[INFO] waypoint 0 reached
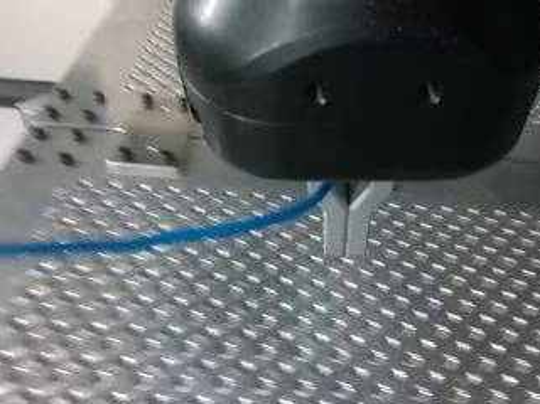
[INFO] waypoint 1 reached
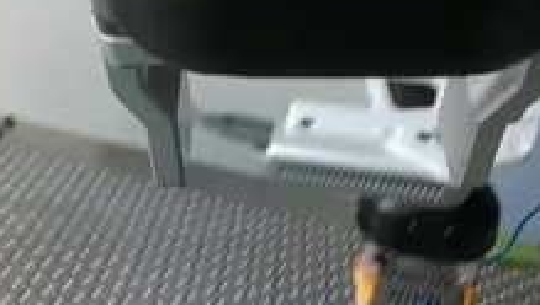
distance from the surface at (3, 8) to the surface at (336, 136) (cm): 94.0
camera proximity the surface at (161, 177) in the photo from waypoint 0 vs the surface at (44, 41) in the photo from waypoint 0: surface at (161, 177) in the photo from waypoint 0
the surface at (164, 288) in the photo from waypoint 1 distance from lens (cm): 51.1
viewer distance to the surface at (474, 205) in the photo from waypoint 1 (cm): 37.6
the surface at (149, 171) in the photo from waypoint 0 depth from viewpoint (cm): 38.7
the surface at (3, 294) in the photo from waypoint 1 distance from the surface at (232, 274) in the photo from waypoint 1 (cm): 15.9
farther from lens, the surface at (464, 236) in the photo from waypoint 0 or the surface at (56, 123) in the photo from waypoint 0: surface at (56, 123) in the photo from waypoint 0
